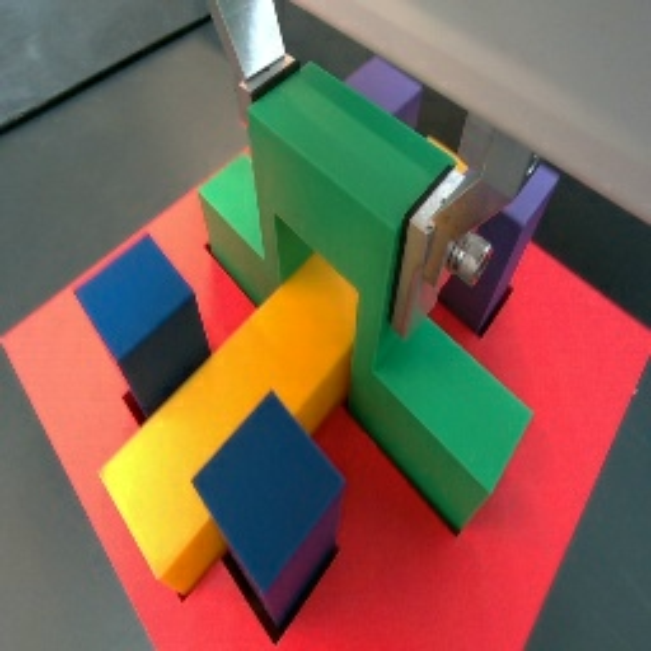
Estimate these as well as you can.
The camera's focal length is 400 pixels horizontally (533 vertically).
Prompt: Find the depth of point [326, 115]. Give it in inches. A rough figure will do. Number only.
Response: 5

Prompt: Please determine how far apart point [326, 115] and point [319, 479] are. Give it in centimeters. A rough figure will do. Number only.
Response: 8

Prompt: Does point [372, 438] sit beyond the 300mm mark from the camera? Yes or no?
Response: no

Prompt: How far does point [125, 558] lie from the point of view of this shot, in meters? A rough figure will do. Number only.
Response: 0.15

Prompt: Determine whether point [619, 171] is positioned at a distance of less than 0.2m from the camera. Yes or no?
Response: yes

